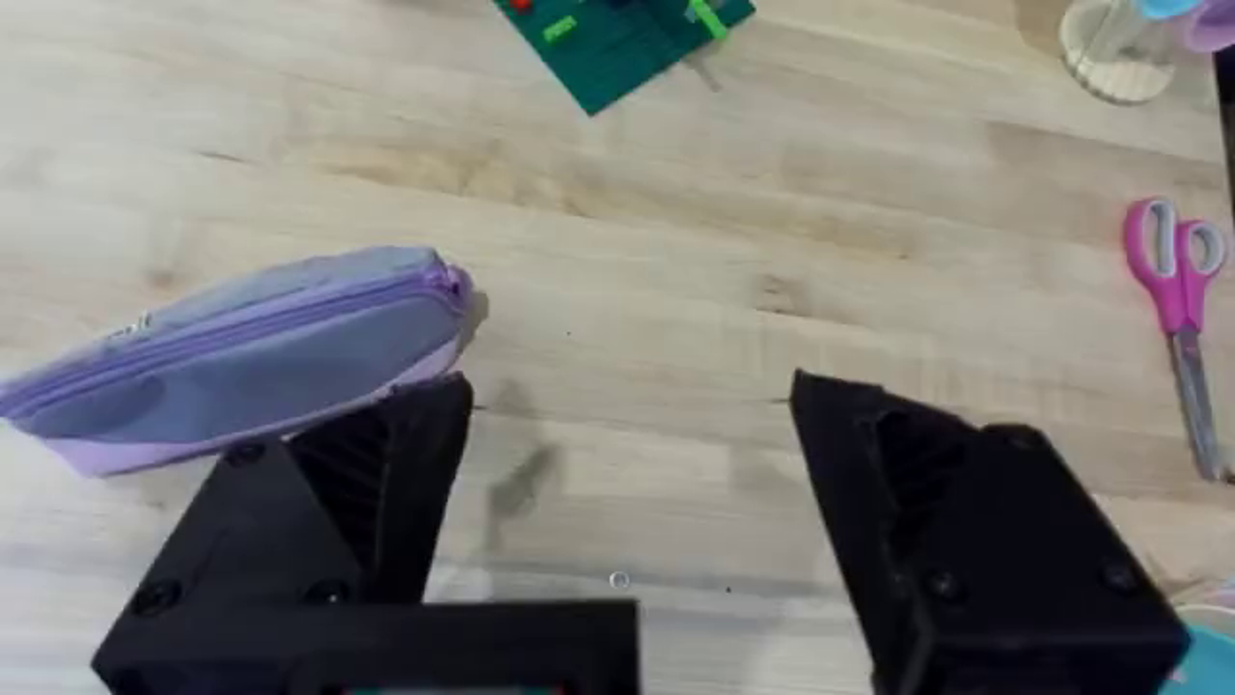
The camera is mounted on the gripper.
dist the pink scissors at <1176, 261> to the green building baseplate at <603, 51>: 454 mm
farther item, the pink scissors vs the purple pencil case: the pink scissors
